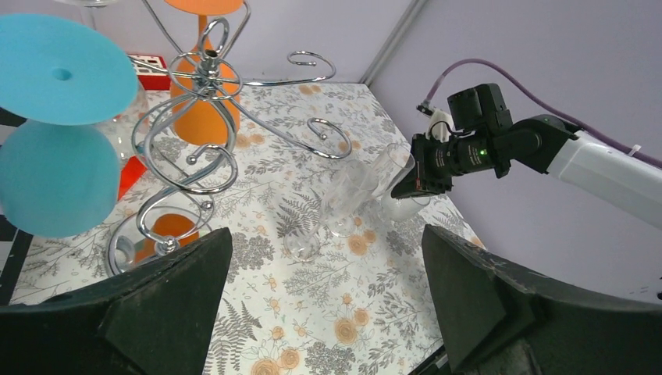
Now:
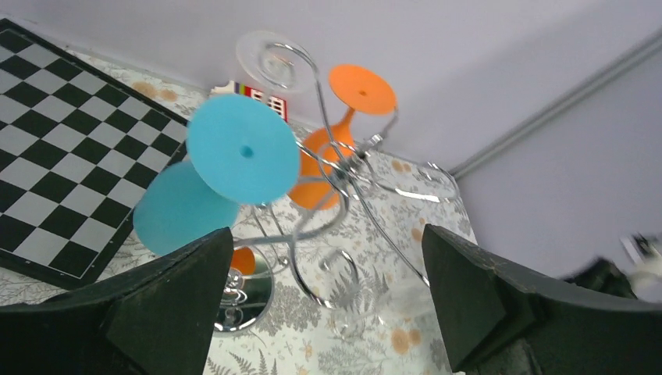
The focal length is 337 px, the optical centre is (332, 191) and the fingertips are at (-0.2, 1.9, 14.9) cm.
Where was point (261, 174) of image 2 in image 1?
[93, 93]
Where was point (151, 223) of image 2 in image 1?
[18, 203]
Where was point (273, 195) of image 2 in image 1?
[116, 109]
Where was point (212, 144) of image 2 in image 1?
[16, 76]
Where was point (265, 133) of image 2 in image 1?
[79, 51]
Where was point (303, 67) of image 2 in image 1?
out of view
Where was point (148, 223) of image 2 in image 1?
[15, 208]
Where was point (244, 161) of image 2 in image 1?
[64, 84]
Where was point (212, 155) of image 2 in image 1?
[20, 87]
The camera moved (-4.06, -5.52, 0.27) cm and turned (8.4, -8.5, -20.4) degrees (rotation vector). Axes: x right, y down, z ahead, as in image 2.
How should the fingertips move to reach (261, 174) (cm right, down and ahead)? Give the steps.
In image 1: (93, 93)
Lens distortion: small
With the camera's turn undone = (93, 93) rotated by (-8.4, 8.5, 20.4) degrees = (203, 90)
Shift in y = 90 - 174 = -84 px
Pixels from centre = 90 - 191 = -101 px
Depth = (focal length × move down - pixels from centre × move ahead) / shift = (337 × (-5.52) - (-101) × 0.27) / (-84) = (-1860.24 - (-27.27)) / (-84) = -1832.97 / (-84) = 21.8 cm
Right of the camera = (x - centre x) × depth / focal length = (261 - 332) × 21.8 / 337 = -4.6 cm
Down from the camera = (y - centre y) × depth / focal length = (174 - 191) × 21.8 / 337 = -1.1 cm
From the fingertips = (right, down, depth) - fingertips = (-4.6, -1.1, 21.8) - (-0.2, 1.9, 14.9) = (-4.4, -3.0, 6.9) cm
Would closing now pinch that exact spot? no
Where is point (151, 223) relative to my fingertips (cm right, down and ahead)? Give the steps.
In image 1: (18, 203)
Lens distortion: small
With the camera's turn undone = (18, 203) rotated by (-8.4, 8.5, 20.4) degrees = (107, 158)
Shift in y = 158 - 223 = -65 px
Pixels from centre = 158 - 191 = -33 px
Depth = (focal length × move down - pixels from centre × move ahead) / shift = (337 × (-5.52) - (-33) × 0.27) / (-65) = (-1860.24 - (-8.91)) / (-65) = -1851.33 / (-65) = 28.5 cm
Right of the camera = (x - centre x) × depth / focal length = (151 - 332) × 28.5 / 337 = -15.3 cm
Down from the camera = (y - centre y) × depth / focal length = (223 - 191) × 28.5 / 337 = 2.7 cm
From the fingertips = (right, down, depth) - fingertips = (-15.3, 2.7, 28.5) - (-0.2, 1.9, 14.9) = (-15.1, 0.8, 13.6) cm
Would closing now pinch that exact spot? no
